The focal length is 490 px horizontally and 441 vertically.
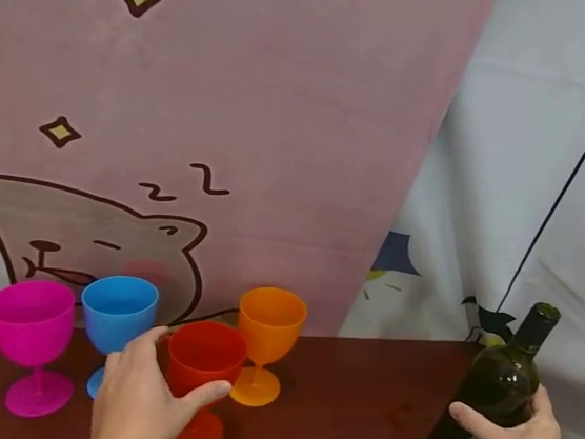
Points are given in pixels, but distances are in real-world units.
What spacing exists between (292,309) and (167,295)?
20.7 cm

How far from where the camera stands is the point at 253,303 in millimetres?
602

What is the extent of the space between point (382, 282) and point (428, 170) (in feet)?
0.697

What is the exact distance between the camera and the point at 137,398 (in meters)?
0.448

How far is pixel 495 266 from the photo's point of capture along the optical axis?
2.446 feet

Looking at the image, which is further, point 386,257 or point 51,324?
point 386,257

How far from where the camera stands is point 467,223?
72.4 centimetres

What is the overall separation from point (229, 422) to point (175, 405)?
203 millimetres

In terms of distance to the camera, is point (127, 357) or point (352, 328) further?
point (352, 328)

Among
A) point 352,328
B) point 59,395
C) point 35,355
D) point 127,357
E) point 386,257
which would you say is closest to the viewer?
point 127,357

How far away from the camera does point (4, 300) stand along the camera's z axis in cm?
54.1

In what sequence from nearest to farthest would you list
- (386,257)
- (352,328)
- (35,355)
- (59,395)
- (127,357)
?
(127,357), (35,355), (59,395), (352,328), (386,257)

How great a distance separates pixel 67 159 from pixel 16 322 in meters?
0.205

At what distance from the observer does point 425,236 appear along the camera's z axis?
729mm

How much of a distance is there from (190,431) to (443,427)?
325mm

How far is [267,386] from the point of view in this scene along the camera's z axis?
69.6cm

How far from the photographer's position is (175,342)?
0.527 m

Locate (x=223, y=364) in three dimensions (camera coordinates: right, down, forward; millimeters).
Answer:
(-74, 172, 525)

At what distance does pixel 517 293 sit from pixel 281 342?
37.7 cm

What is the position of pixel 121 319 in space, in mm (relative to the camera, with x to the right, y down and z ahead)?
(-194, 126, 568)

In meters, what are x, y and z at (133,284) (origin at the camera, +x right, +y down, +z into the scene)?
(-0.191, 0.088, 0.605)

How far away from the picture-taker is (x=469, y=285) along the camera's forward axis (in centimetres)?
78.5
